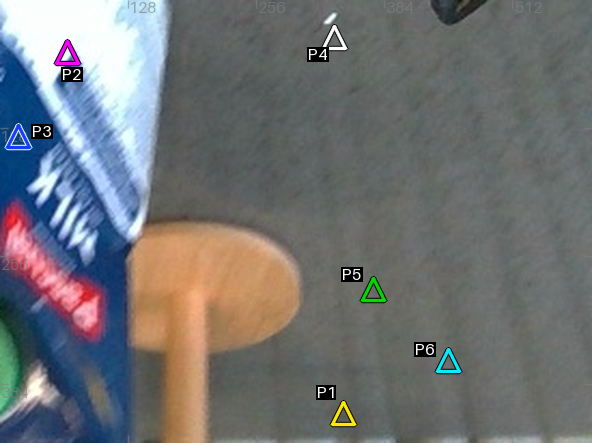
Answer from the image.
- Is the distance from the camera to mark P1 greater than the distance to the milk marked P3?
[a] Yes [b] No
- a
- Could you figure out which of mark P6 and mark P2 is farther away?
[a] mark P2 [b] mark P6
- b
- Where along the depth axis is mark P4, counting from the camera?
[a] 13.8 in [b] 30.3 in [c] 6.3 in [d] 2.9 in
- a
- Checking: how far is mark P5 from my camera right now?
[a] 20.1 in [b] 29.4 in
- a
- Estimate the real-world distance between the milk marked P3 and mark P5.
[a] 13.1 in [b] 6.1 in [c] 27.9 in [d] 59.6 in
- a
